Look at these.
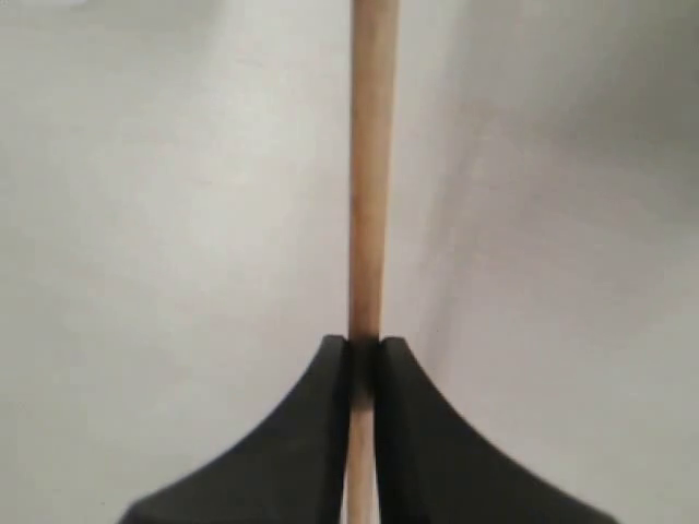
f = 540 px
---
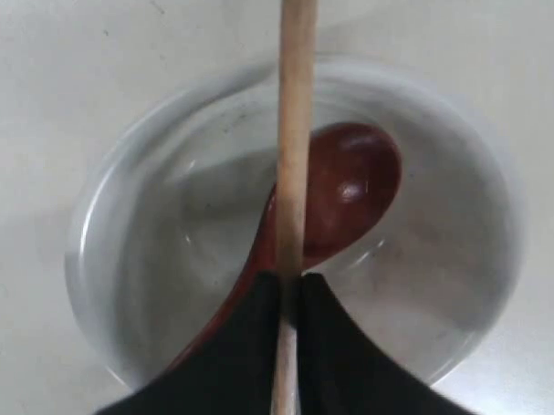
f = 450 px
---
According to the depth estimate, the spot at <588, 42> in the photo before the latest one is 0.145 m from the camera.
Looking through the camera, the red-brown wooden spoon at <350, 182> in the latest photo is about 0.148 m away.
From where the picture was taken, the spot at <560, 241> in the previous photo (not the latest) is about 0.167 m away.
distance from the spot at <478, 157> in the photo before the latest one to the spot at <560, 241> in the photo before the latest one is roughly 0.037 m
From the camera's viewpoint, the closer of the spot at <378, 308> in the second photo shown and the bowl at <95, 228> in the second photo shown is the bowl at <95, 228> in the second photo shown.
